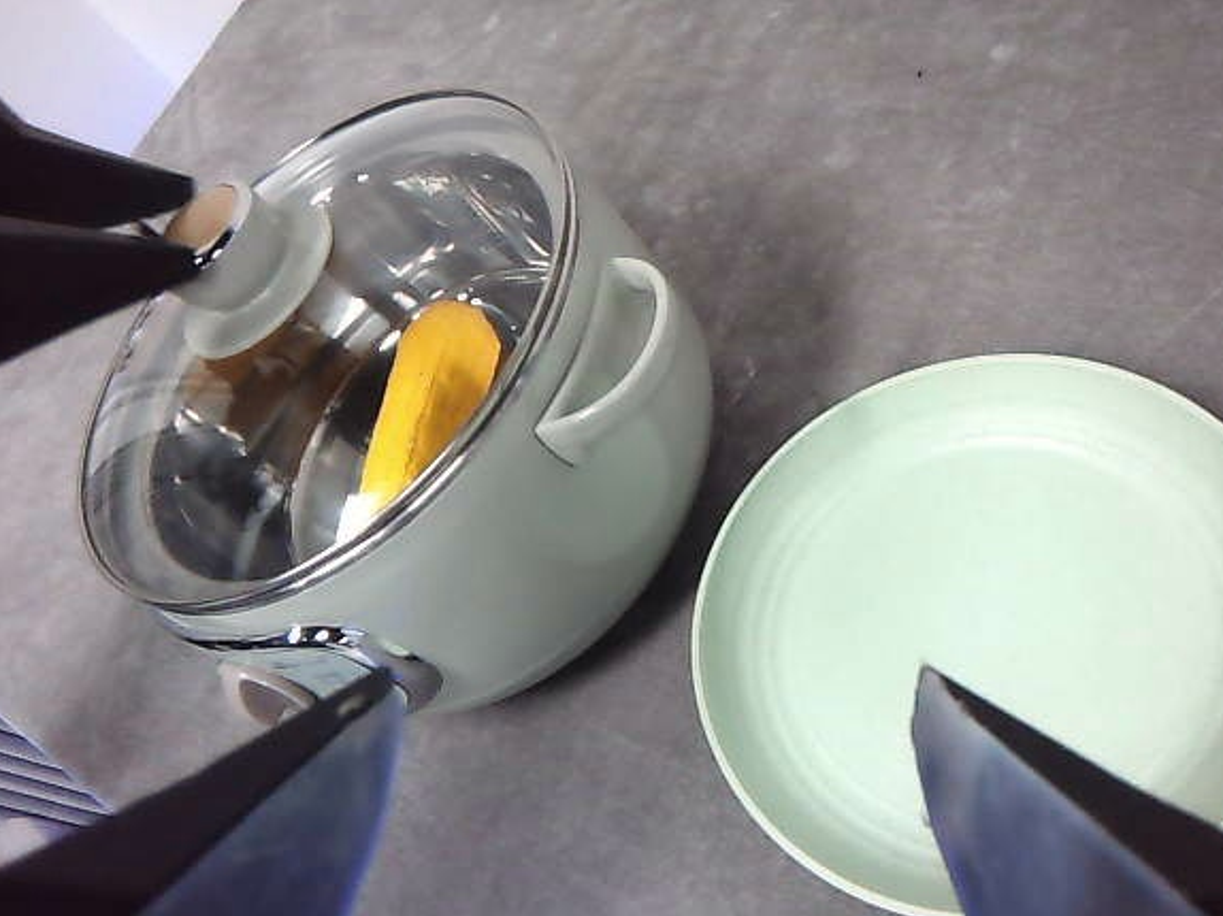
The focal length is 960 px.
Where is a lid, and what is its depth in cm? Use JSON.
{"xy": [241, 403], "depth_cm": 45.4}
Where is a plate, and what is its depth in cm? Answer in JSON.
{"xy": [1040, 529], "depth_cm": 34.5}
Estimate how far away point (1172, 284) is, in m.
0.370
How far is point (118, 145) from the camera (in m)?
0.950
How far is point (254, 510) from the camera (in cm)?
45.5
